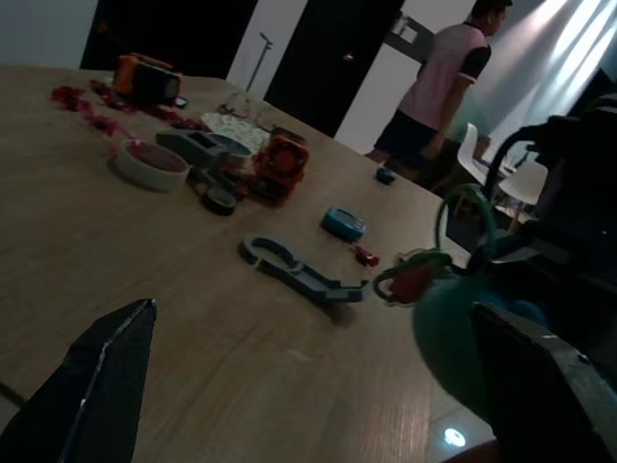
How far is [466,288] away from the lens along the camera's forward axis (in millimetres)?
218

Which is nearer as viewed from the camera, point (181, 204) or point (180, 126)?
point (181, 204)

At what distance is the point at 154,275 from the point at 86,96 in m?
0.451

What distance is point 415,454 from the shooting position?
1.190 ft

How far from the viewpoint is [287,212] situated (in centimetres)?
71.5

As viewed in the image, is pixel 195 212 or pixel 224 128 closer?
pixel 195 212

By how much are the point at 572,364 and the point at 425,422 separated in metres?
0.350

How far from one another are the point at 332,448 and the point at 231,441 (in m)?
0.070

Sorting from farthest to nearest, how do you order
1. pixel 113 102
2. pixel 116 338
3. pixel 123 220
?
pixel 113 102, pixel 123 220, pixel 116 338

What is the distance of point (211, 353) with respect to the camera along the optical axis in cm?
36.1

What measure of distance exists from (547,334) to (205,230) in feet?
1.548

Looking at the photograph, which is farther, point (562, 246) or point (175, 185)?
point (175, 185)

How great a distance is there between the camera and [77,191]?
491mm

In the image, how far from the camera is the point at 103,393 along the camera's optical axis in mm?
76

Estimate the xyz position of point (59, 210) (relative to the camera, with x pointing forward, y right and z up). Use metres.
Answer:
(0.447, -0.215, 0.019)

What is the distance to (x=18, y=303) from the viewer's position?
0.320m

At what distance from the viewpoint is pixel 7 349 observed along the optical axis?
28.3 cm

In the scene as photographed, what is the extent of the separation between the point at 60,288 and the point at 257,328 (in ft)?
0.490

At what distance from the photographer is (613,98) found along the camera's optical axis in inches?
10.68

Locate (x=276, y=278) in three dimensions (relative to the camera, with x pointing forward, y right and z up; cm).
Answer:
(51.3, -3.0, -4.6)

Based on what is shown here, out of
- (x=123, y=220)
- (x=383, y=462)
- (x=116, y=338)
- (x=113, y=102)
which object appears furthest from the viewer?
(x=113, y=102)

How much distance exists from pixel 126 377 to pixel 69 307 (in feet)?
0.925

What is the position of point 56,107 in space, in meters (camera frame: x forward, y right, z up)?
(0.671, -0.323, 0.160)
